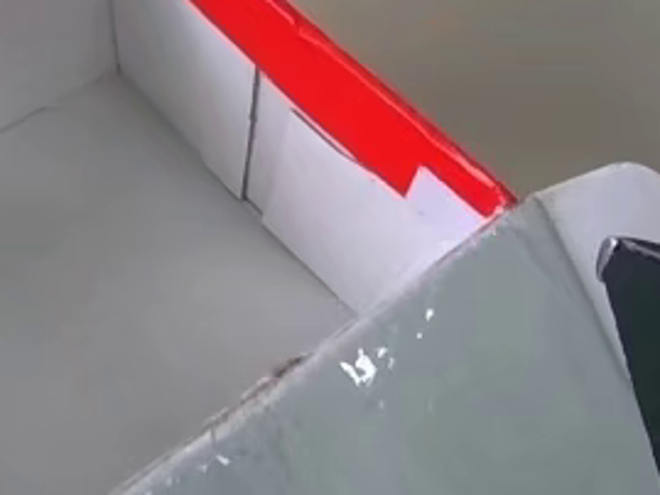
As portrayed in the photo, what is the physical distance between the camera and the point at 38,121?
10.80 inches

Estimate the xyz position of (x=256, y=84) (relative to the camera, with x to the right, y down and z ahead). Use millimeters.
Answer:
(-17, -38, 222)

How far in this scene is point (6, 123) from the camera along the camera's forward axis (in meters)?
0.27

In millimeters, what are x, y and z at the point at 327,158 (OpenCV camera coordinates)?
(-1, -20, 215)

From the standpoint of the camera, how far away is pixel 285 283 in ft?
0.83

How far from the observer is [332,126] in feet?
0.67

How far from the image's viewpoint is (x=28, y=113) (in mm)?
274

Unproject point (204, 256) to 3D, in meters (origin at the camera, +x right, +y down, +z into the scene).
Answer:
(-0.034, 0.002, 0.256)

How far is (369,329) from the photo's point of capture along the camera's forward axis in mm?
150

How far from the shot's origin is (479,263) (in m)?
0.16

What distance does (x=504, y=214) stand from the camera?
16.1 cm

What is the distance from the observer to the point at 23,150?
268 mm
